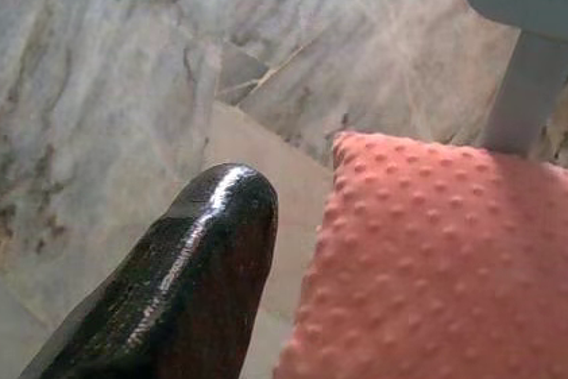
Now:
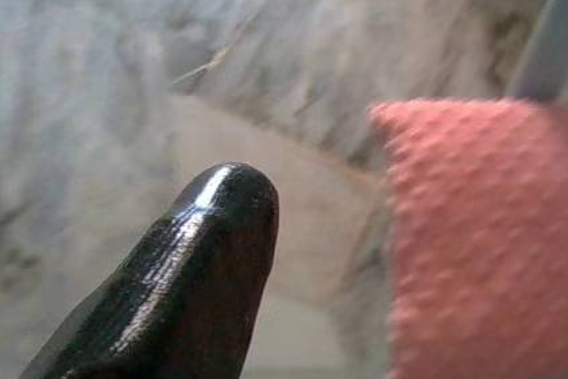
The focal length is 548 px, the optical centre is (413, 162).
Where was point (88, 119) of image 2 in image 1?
[144, 114]
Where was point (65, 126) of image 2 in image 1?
[124, 117]
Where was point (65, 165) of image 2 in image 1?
[114, 151]
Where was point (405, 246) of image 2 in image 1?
[312, 274]
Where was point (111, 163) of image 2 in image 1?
[151, 156]
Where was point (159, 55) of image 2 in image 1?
[218, 66]
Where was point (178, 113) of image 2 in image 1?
[220, 120]
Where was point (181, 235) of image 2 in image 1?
on the gripper
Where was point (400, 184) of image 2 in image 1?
[329, 212]
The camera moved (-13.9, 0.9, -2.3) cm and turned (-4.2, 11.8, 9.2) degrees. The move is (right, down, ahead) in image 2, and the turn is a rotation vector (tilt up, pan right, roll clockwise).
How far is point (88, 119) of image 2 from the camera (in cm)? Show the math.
Same point in image 1: (144, 114)
Lens distortion: small
Corrected for the turn = (144, 114) rotated by (4.2, -11.8, -9.2) degrees = (-25, 124)
Disparity in x = -25 - 88 = -113 px
Pixels from centre = -25 - 413 = -438 px
Depth = (focal length * move right - pixels from centre * move ahead) / disparity = (548 * (-13.9) - (-438) * (-2.3)) / (-113) = (-7617.2 - 1007.4) / (-113) = -8624.6 / (-113) = 76.3 cm
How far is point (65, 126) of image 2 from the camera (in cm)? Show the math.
Same point in image 1: (124, 117)
Lens distortion: small
Corrected for the turn = (124, 117) rotated by (4.2, -11.8, -9.2) degrees = (-50, 131)
Disparity in x = -50 - 65 = -115 px
Pixels from centre = -50 - 413 = -463 px
Depth = (focal length * move right - pixels from centre * move ahead) / disparity = (548 * (-13.9) - (-463) * (-2.3)) / (-115) = (-7617.2 - 1064.9) / (-115) = -8682.1 / (-115) = 75.5 cm
